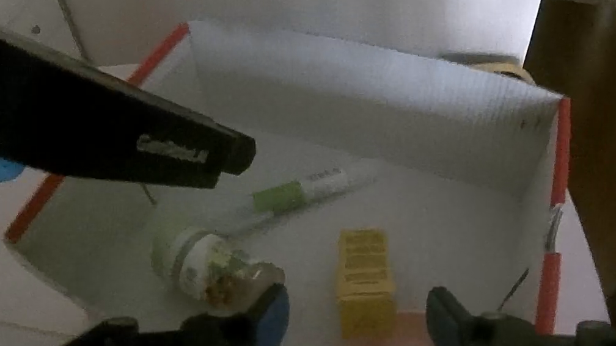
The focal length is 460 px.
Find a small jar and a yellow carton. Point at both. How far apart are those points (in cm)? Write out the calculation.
Small jar: pixel (205, 268), depth ~ 24.9 cm
Yellow carton: pixel (366, 280), depth ~ 23.7 cm
Gap in the image plane ~ 9.3 cm
Depth gap = 24.9 - 23.7 = 1.2 cm
Straight-line distance = sqrt(gap in the image plane**2 + depth gap**2) = sqrt(9.3**2 + 1.2**2) = 9.4 cm
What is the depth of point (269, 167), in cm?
34.7
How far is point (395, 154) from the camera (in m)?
0.338
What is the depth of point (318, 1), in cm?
103.9
